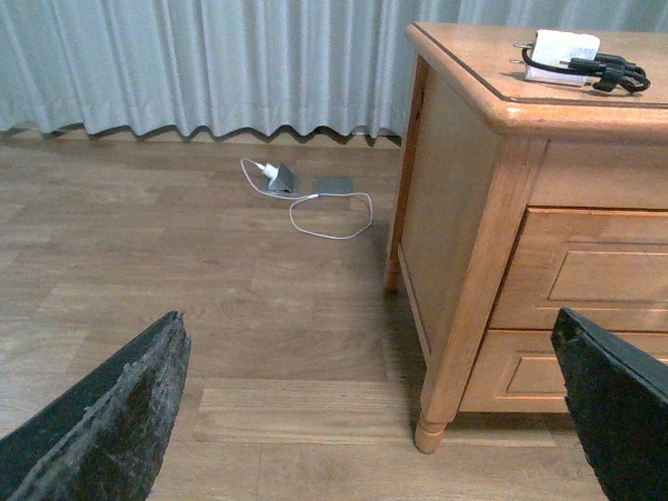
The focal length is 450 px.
The distance from the fingertips to the white block near (561, 48) is 36 cm.
The gripper is lined up with the charger near (608, 74) once it moves 21 cm to the right and 1 cm up.
Counting only the direction the gripper points, the charger near (608, 74) is ahead of the jaw tips by 28 cm.
